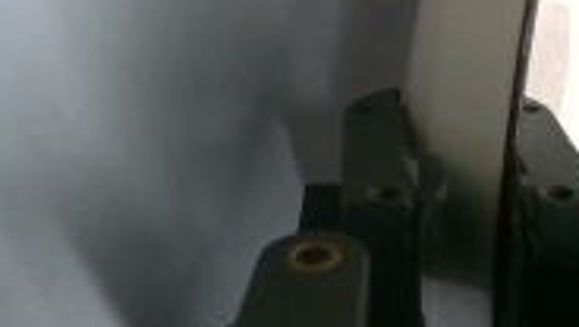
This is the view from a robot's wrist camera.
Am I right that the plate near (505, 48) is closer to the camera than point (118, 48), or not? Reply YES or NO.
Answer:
YES
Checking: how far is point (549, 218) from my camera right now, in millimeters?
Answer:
72 mm
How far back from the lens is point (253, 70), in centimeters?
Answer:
12.2 cm
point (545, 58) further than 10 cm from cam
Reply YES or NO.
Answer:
YES
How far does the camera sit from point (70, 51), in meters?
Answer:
0.096 m
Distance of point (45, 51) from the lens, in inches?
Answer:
3.7 in
